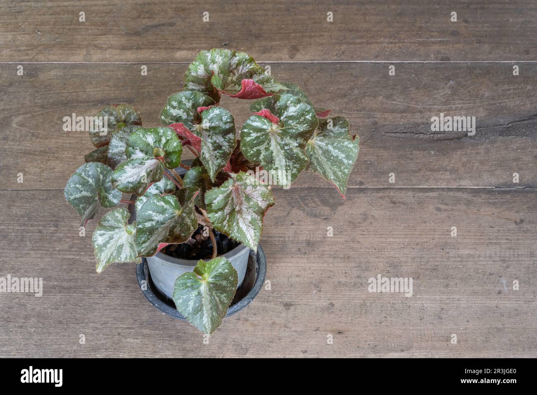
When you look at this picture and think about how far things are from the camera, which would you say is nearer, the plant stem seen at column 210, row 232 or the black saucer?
The plant stem is closer to the camera.
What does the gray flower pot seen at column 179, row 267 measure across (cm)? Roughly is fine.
It's about 17 centimetres across.
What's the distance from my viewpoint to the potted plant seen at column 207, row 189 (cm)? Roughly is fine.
85 centimetres from the camera.
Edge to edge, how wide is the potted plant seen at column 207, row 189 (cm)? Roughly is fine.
30 centimetres, roughly.
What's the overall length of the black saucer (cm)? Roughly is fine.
I make the black saucer about 17 centimetres.
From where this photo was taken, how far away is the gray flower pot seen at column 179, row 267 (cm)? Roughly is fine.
92 centimetres or so.
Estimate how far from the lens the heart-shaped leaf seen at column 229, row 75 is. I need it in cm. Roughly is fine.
Roughly 86 centimetres.
